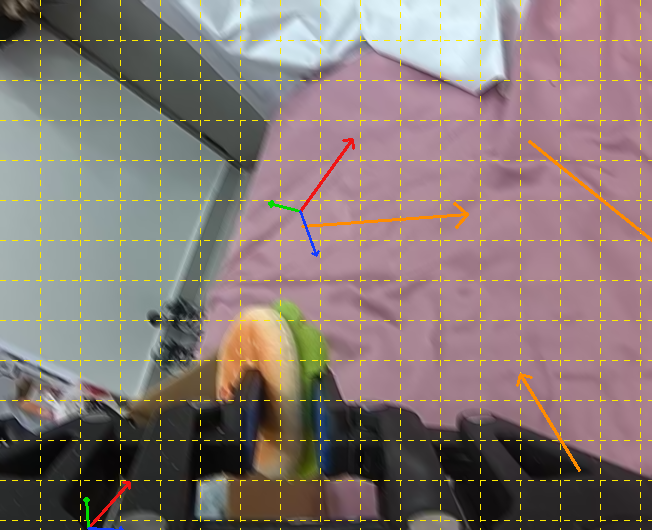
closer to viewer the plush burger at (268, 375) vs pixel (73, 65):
the plush burger at (268, 375)
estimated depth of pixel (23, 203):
118 centimeters
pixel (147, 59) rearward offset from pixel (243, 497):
106 centimeters
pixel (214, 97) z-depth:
145 centimeters
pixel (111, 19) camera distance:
120 centimeters
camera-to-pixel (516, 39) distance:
39 centimeters
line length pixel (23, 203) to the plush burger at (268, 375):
135 centimeters
